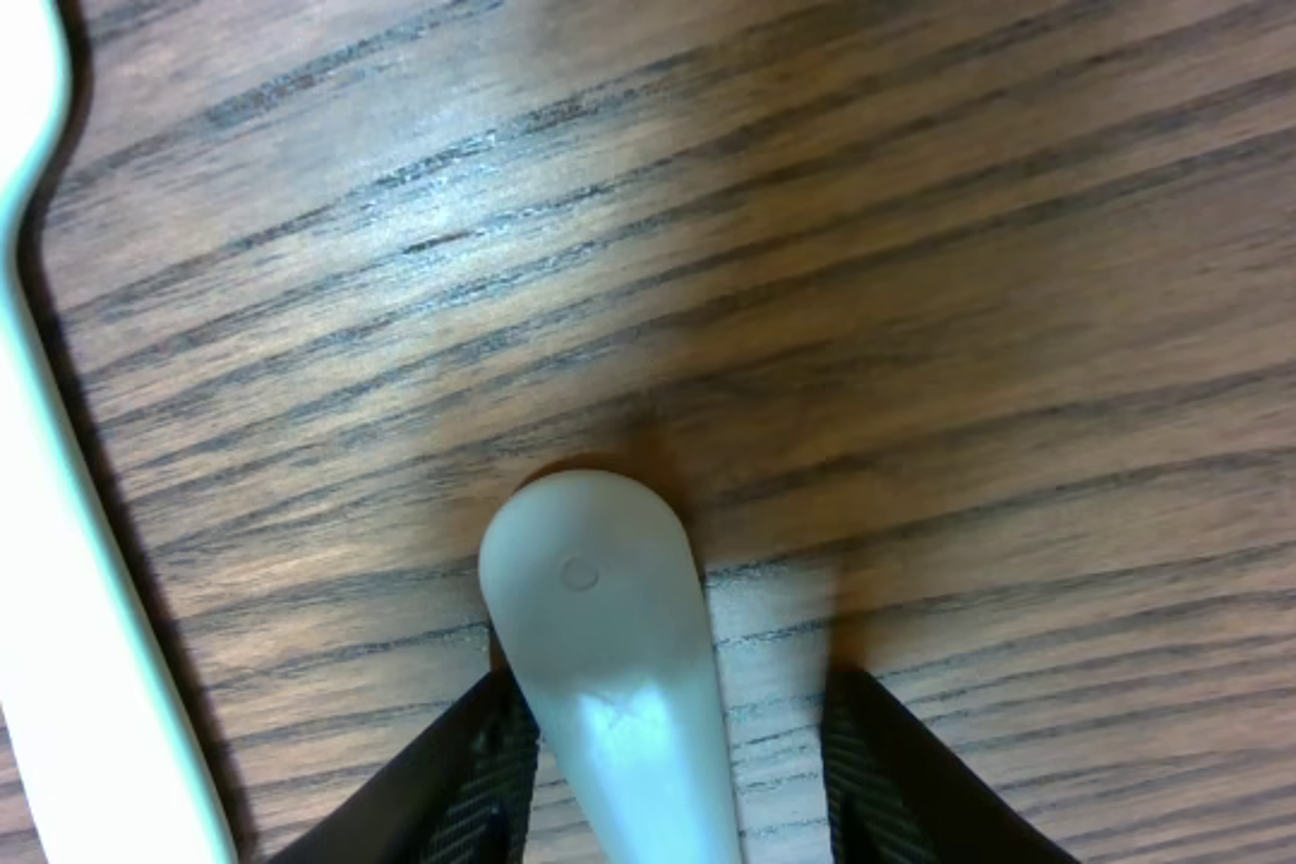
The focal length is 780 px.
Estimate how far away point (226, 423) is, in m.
0.080
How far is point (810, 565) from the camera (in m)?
0.087
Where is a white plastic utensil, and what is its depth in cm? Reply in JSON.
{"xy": [589, 574], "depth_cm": 7.9}
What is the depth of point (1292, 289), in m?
0.074
